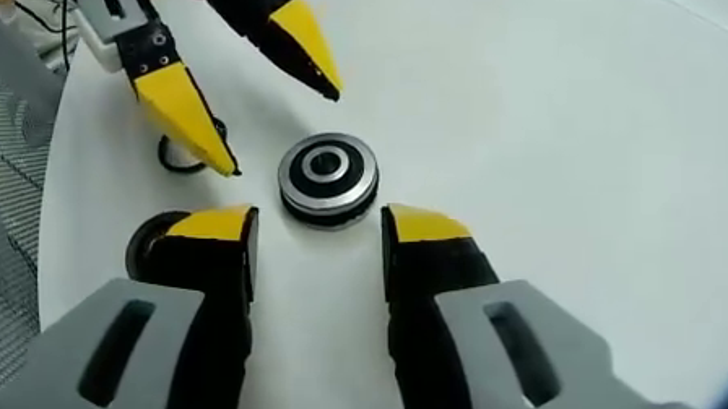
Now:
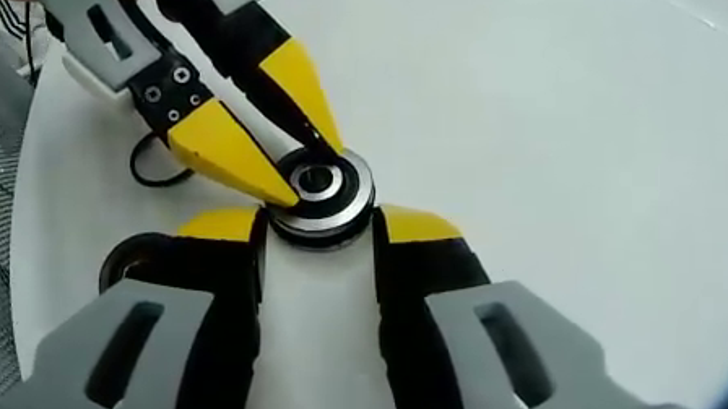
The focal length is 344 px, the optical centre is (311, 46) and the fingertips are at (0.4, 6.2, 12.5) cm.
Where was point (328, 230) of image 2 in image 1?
[333, 208]
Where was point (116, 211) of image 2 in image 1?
[142, 195]
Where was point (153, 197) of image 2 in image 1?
[179, 182]
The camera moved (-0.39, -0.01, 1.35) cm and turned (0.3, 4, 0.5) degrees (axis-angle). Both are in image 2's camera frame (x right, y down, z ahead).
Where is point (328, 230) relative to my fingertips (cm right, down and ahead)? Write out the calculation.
In image 1: (333, 208)
Lens distortion: too large to triangulate
Depth by eye ≈ 10.8 cm
Right of the camera ≈ 0.6 cm
Down from the camera ≈ 6.4 cm
Offset = (right, down, depth) - fingertips = (0.6, 6.4, 10.8) - (0.4, 6.2, 12.5) = (0.2, 0.2, -1.7) cm
Would the fingertips close on that exact spot? yes
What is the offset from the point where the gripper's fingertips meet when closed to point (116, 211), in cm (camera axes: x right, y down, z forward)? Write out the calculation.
In image 1: (142, 195)
Lens distortion: too large to triangulate
Depth by eye ≈ 13.4 cm
Right of the camera ≈ -9.5 cm
Down from the camera ≈ 8.1 cm
Offset = (right, down, depth) - fingertips = (-9.5, 8.1, 13.4) - (0.4, 6.2, 12.5) = (-9.9, 1.9, 0.9) cm
Would the fingertips close on that exact spot? no
